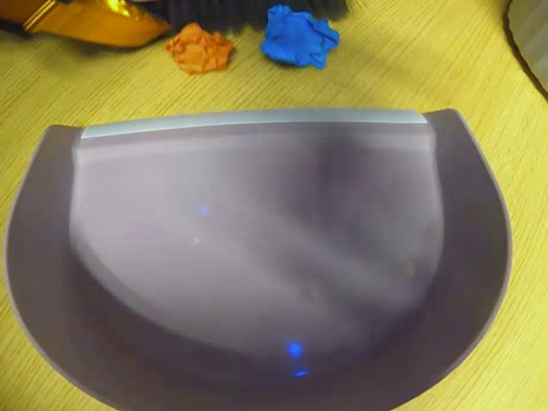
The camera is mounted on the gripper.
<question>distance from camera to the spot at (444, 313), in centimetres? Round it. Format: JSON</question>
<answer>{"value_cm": 13}</answer>
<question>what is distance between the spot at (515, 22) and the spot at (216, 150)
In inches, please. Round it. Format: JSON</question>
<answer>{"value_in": 10}</answer>
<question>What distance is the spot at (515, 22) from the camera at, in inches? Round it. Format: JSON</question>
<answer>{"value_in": 8}</answer>
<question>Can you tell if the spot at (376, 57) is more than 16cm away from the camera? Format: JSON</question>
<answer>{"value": true}</answer>
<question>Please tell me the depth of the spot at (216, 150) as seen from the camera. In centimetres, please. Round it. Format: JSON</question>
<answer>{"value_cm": 17}</answer>
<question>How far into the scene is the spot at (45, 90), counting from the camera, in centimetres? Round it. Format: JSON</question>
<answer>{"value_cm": 21}</answer>
